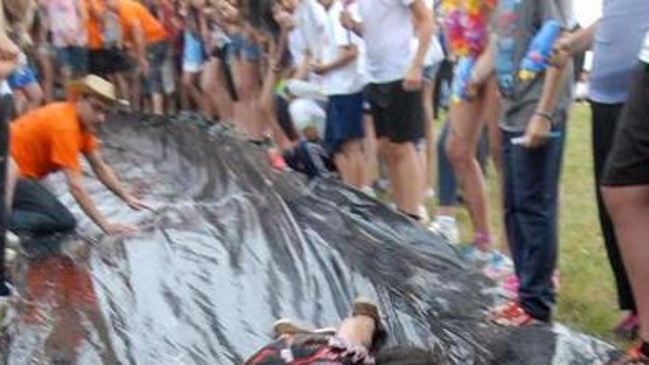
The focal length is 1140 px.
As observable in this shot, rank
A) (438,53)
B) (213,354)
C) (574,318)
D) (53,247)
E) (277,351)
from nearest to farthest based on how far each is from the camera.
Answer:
(277,351) → (213,354) → (574,318) → (53,247) → (438,53)

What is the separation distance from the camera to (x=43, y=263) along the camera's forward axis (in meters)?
4.69

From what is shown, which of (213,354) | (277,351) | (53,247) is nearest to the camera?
(277,351)

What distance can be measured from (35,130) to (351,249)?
7.30 feet

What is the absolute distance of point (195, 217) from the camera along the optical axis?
5.21 meters

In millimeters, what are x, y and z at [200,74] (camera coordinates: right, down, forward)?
(-1198, -1045, 11230)

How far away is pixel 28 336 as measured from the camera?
3.67 m

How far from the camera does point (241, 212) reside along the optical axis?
16.7 feet

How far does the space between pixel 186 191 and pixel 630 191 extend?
3442 mm

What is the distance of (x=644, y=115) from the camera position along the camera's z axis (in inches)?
120

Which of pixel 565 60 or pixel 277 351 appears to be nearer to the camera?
pixel 277 351

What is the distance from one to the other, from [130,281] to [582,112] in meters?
9.66

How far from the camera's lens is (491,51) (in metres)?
4.49

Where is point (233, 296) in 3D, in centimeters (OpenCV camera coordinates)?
(-31, 40, 394)

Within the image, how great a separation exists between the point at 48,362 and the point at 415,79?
263 cm

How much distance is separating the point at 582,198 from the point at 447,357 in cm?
408

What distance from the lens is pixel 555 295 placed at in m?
3.97

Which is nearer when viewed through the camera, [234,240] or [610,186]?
[610,186]

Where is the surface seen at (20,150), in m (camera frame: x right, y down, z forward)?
(-1.50, -0.16, 5.80)

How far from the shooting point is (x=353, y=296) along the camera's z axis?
12.6 ft

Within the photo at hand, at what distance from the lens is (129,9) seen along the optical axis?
38.6 feet

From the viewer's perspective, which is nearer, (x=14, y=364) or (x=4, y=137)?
(x=14, y=364)

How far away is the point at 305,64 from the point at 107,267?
3270 mm
